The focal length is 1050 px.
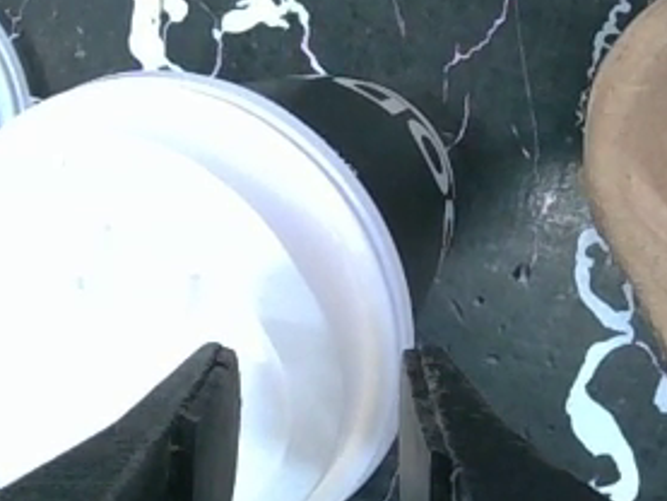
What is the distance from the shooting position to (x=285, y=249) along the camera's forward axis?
160mm

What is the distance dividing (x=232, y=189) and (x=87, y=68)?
6.15 inches

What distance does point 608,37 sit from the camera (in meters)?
0.250

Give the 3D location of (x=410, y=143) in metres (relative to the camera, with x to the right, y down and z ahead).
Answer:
(0.019, -0.026, 0.256)

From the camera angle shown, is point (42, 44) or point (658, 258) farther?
point (42, 44)

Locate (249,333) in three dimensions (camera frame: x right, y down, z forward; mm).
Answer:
(-13, 13, 167)

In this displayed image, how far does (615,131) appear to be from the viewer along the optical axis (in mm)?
210

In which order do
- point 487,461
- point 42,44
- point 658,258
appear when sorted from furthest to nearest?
point 42,44, point 658,258, point 487,461

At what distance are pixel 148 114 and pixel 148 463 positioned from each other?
0.079 meters

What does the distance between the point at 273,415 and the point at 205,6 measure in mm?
148

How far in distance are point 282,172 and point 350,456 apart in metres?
0.048

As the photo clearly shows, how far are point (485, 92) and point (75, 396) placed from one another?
5.27 inches

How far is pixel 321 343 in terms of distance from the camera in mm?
163

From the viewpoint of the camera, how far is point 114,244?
0.170 metres

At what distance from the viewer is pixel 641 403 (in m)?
0.274

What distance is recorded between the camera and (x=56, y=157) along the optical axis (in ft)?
0.557

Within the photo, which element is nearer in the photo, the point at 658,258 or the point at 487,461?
the point at 487,461

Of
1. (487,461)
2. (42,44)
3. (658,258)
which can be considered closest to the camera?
(487,461)

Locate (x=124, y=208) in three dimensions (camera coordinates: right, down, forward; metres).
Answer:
(-0.033, -0.007, 0.167)

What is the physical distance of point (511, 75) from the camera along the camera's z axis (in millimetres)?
260

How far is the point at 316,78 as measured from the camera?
0.863ft

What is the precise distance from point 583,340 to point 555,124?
0.190 feet
